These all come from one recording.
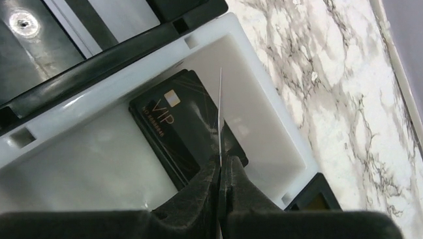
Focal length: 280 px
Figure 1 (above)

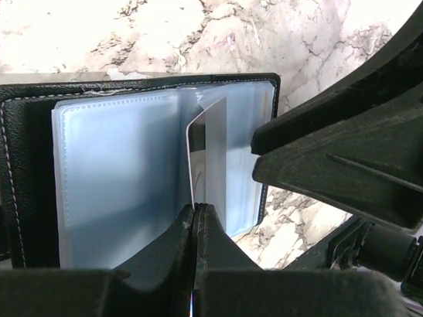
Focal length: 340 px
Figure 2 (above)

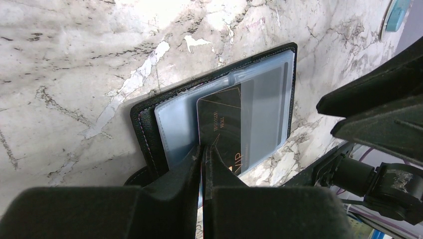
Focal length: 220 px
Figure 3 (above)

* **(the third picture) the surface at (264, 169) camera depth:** 24.3 centimetres
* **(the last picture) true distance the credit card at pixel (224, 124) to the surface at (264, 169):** 11.3 centimetres
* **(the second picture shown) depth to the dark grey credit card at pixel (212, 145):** 17.0 centimetres
